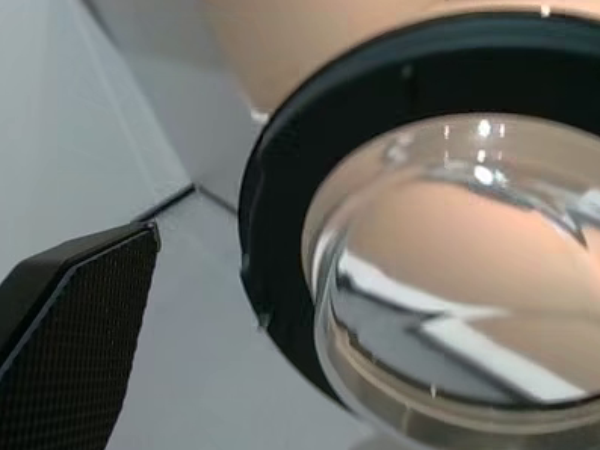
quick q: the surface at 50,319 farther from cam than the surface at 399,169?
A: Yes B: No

B

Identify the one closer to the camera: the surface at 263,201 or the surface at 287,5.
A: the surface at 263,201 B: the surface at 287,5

A

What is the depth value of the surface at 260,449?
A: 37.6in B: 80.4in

A

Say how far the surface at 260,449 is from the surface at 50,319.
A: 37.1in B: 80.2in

A

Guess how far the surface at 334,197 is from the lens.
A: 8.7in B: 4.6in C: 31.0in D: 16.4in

D

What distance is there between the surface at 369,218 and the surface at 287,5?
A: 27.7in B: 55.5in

A

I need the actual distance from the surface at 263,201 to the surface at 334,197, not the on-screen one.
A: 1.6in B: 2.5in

B

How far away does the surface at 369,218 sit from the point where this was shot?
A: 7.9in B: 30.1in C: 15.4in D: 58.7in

C

